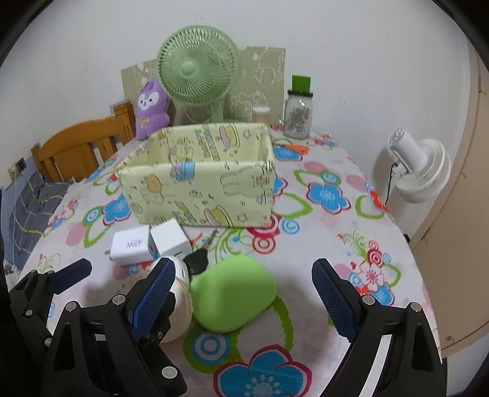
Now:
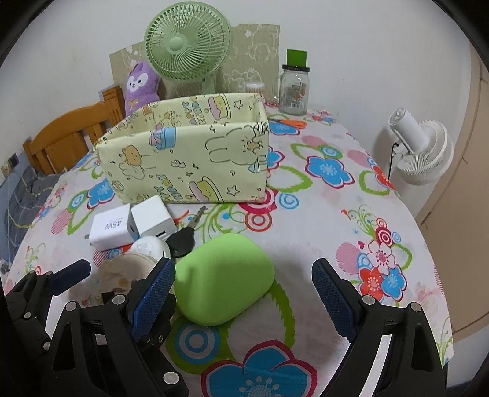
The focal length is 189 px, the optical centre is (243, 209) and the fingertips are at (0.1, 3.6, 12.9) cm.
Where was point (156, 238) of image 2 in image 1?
[175, 258]
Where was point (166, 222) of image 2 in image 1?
[183, 244]
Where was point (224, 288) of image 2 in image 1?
[234, 301]
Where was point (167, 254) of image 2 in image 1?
[185, 271]
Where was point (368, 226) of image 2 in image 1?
[361, 248]
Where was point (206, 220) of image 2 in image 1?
[218, 243]
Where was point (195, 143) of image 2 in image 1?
[211, 178]
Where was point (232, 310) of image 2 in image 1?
[240, 319]
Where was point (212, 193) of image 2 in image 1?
[224, 219]
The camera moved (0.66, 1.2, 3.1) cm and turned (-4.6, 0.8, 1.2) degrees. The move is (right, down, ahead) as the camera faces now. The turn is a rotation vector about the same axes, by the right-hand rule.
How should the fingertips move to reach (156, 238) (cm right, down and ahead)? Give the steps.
Same point in image 1: (175, 258)
Lens distortion: too large to triangulate
Depth by eye ≈ 15.9 cm
Right of the camera ≈ -7.9 cm
Down from the camera ≈ 2.7 cm
From the fingertips = (right, down, depth) - fingertips = (-7.9, 2.7, 15.9) - (0.1, 3.6, 12.9) = (-8.0, -0.9, 3.0) cm
Would the fingertips close on that exact spot? no
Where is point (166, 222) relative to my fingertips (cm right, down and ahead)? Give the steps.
Same point in image 1: (183, 244)
Lens distortion: too large to triangulate
Depth by eye ≈ 18.0 cm
Right of the camera ≈ -7.8 cm
Down from the camera ≈ 1.3 cm
From the fingertips = (right, down, depth) - fingertips = (-7.8, 1.3, 18.0) - (0.1, 3.6, 12.9) = (-7.9, -2.3, 5.1) cm
Would the fingertips close on that exact spot? no
